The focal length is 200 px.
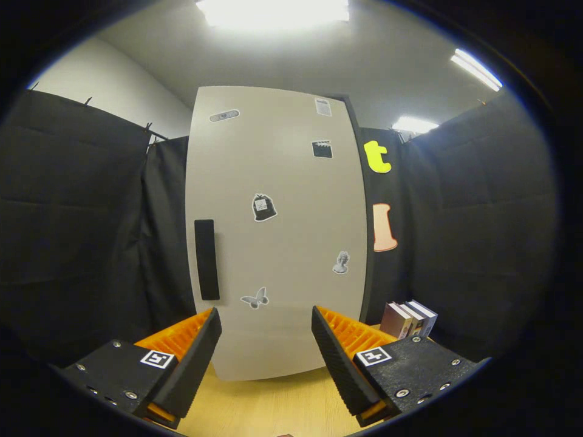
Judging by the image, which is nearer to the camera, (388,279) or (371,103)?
(388,279)

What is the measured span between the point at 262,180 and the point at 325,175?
11.9 cm

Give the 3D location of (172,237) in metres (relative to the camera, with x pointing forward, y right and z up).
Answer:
(1.004, -0.689, -0.119)

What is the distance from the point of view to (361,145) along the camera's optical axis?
38.4cm

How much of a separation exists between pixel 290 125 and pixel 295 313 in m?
0.417

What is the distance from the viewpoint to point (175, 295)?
3.045ft

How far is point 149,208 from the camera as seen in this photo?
3.263ft

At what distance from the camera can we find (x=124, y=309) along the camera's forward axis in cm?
66.9

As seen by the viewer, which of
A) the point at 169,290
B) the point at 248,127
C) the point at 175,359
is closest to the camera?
the point at 175,359

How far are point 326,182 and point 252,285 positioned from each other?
25.2cm

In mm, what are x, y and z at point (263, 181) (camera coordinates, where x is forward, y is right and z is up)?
(339, -48, 75)

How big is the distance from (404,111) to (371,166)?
8.004ft

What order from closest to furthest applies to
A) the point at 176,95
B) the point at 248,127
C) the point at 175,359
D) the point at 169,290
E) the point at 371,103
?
the point at 175,359
the point at 248,127
the point at 169,290
the point at 176,95
the point at 371,103

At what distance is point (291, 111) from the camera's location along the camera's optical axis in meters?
0.363

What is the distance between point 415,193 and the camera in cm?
106.5

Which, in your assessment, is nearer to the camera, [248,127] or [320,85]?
[248,127]

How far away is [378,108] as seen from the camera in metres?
2.440

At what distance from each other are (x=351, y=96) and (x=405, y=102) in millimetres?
890

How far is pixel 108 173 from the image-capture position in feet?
2.379

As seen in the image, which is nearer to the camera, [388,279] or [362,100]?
[388,279]

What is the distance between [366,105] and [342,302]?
315.2cm

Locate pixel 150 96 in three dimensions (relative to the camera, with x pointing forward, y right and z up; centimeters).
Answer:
(135.8, -148.0, 161.2)

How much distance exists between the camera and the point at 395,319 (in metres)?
0.524
